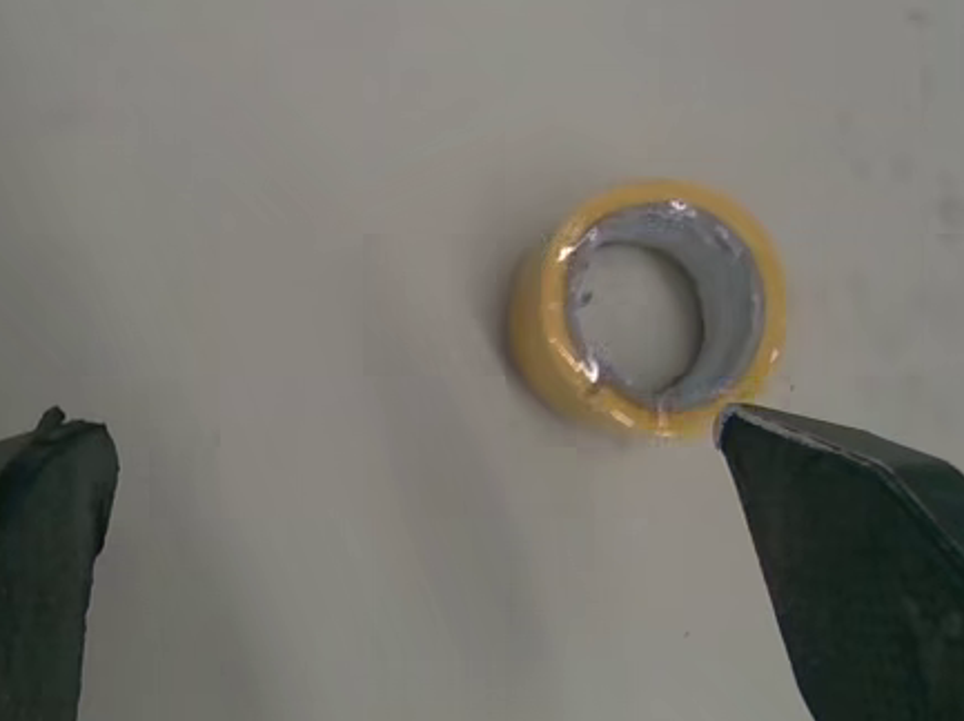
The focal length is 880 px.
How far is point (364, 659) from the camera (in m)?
0.14
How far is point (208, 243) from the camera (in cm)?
15.0
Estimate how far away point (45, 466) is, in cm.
8.1
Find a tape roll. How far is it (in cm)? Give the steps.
Location: (682, 219)
Edge pixels: (625, 428), (674, 181)
Apparent size = √((674 - 625)² + (428 - 181)²) = 252 px
Actual size ≈ 4.1 cm
Distance = focal length · actual size / apparent size = 880 · 4.1 / 252 = 14.3 cm
